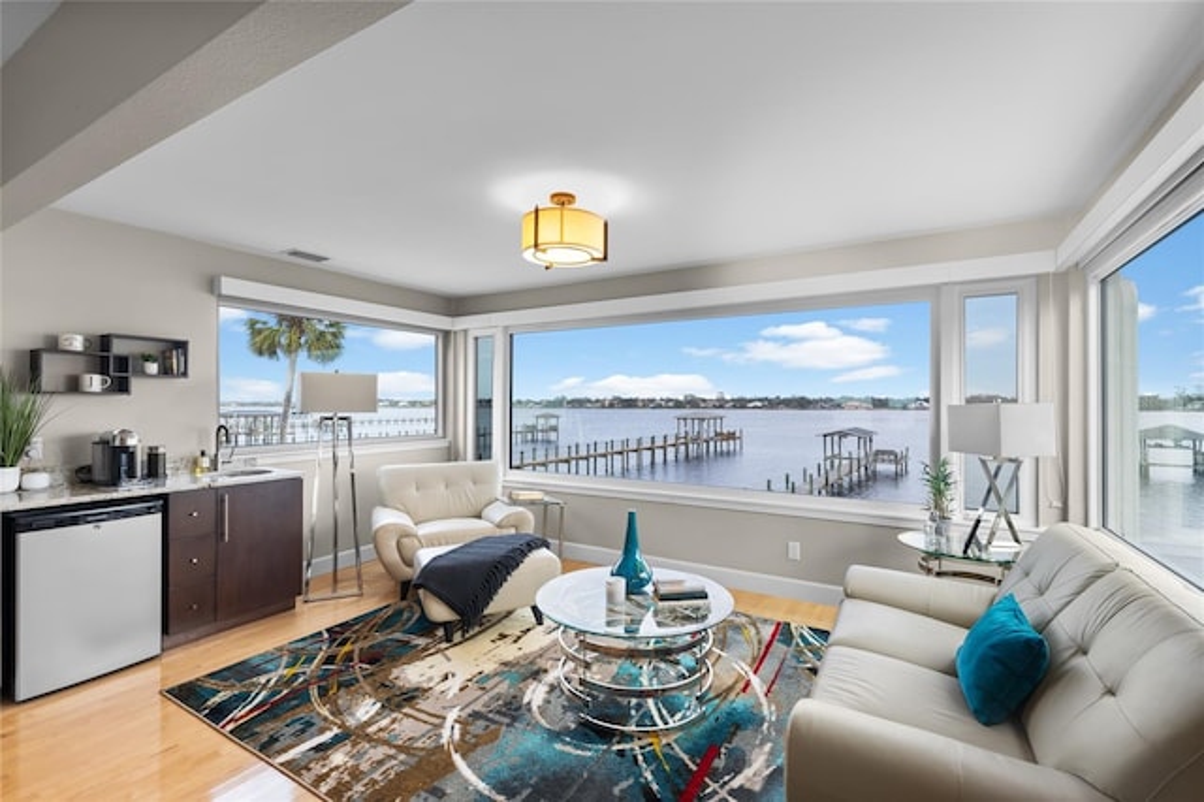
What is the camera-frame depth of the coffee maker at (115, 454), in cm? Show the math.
Opposite edges: (115, 430), (115, 486)
Real size across the line of sight ≈ 30.8 cm
Size in pixels = 486 - 430 = 56 px
Focal length ≈ 570 px
Depth = focal length · real size / size in pixels = 570 · 30.8 / 56 = 313.5 cm
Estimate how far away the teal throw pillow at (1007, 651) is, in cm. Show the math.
Opposite edges: (972, 625), (1027, 701)
Real size across the line of sight ≈ 27.7 cm
Size in pixels = √((1027 - 972)² + (701 - 625)²) = 94 px
Depth = focal length · real size / size in pixels = 570 · 27.7 / 94 = 168.0 cm
